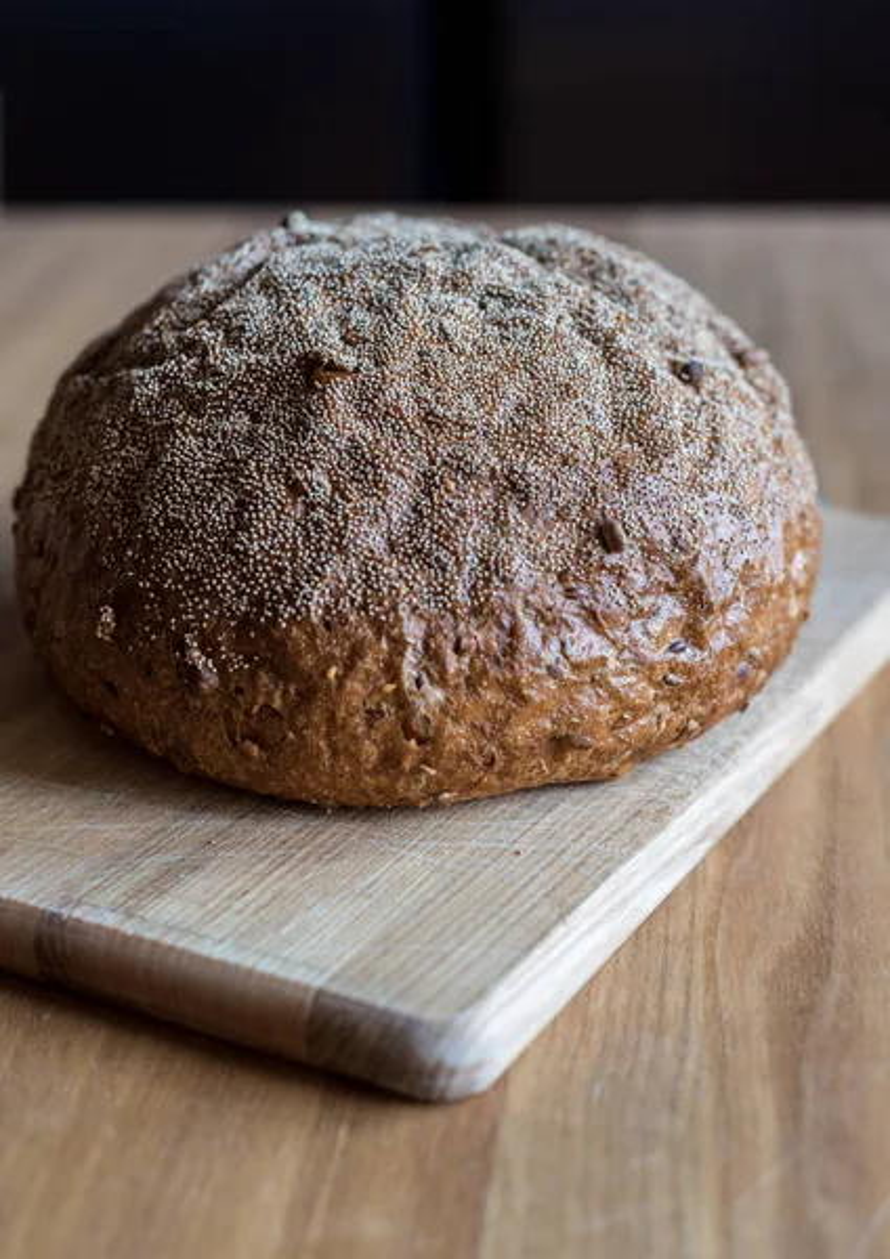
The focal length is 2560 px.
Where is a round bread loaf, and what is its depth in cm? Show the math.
Location: (414, 517)
Edges: (17, 529), (811, 498)
Apparent span = √((811 - 17)² + (529 - 498)²) = 795 px
True span ≈ 20.0 cm
Distance = focal length · true span / apparent span = 2560 · 20.0 / 795 = 64.4 cm
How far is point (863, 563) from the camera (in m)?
0.799
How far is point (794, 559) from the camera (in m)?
0.687
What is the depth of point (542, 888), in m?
0.614
